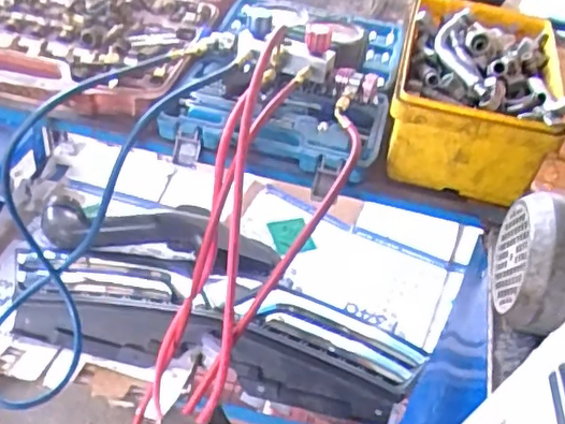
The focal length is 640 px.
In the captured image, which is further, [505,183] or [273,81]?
[273,81]

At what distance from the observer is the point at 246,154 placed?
2.588ft

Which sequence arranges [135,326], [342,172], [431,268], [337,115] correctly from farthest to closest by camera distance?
[431,268], [135,326], [337,115], [342,172]

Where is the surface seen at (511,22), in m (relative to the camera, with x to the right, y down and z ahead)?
(0.324, -0.269, 0.895)

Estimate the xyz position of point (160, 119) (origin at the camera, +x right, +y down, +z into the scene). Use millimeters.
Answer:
(-148, -112, 777)

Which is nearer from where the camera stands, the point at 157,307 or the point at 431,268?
the point at 157,307

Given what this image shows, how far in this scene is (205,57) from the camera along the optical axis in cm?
89.4

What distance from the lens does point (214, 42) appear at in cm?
91.4

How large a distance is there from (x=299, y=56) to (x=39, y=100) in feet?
1.129

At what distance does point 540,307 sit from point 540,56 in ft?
1.378

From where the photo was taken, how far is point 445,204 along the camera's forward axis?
2.521ft

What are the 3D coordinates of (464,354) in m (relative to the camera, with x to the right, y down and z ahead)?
(0.251, 0.197, 0.880)

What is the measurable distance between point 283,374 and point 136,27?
0.688 m

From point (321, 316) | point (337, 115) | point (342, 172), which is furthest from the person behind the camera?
point (321, 316)

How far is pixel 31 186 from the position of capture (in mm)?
1519

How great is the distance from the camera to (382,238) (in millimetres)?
1557

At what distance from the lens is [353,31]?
0.897 m

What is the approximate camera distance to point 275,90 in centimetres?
86.3

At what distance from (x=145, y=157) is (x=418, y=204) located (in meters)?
0.950

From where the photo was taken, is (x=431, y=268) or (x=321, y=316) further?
(x=431, y=268)

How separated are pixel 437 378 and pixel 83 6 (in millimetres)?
742

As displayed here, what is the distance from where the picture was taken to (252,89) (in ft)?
2.642

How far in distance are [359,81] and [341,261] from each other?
0.715 m
